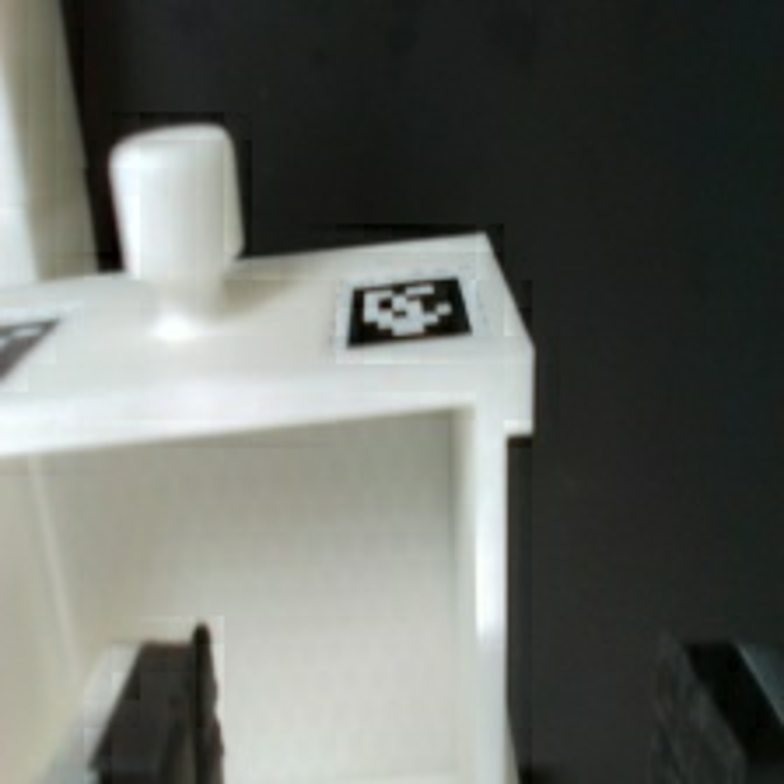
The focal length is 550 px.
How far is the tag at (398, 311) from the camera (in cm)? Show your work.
Real size: about 1.9 cm
Endpoints: (352, 316), (463, 305)
Size in pixels = sqrt((463 - 352)^2 + (316 - 305)^2) = 112 px
Distance = focal length * real size / size in pixels = 550 * 1.9 / 112 = 9.3 cm
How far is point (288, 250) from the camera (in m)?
0.169
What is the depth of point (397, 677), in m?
0.145
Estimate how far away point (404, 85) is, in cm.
15.9
